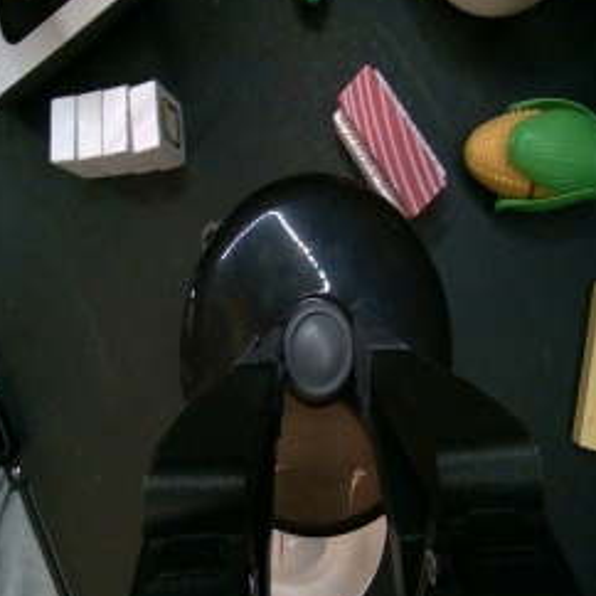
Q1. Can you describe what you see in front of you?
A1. A black gripper is at the round knob of a shiny dark lid, with a toy corn cob, a red and white striped piece and a white ridged block around it on a dark surface.

Q2. How far is the point at 318,565 from the red striped block at 390,136?
A2. 21.1 centimeters

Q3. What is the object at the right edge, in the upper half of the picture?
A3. A toy corn cob with green husk

Q4. Please report the distance between the lens and the red striped block at 390,136.
A4. 23.8 centimeters

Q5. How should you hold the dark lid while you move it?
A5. Grip its knob firmly and keep it level.

Q6. Going by depth from the camera, is the point at 318,565 the nearer one relative to pixel 124,417? Return a boolean.
A6. True

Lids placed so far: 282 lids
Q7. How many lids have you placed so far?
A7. I have placed 282 lids so far.

